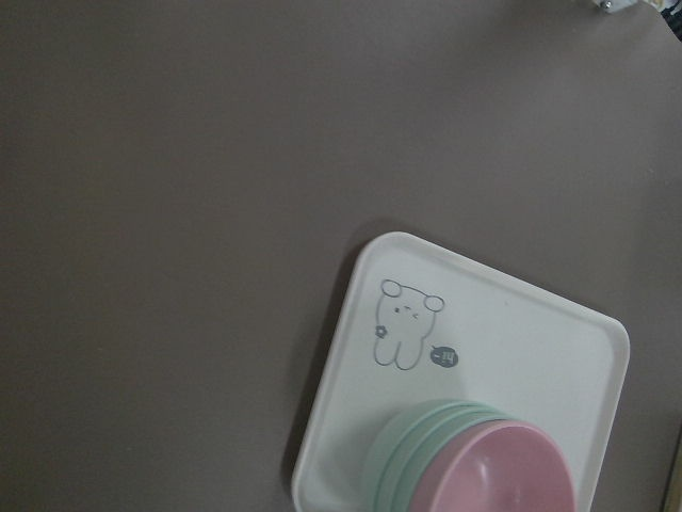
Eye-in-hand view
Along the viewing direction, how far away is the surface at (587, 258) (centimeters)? 46.3cm.
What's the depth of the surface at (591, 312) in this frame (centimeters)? 46.1cm.
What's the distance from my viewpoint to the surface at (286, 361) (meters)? 0.345m.
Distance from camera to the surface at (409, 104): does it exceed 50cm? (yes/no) No.
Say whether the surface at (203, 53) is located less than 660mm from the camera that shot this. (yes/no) Yes.
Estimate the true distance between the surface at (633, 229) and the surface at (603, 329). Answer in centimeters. 10.4cm.
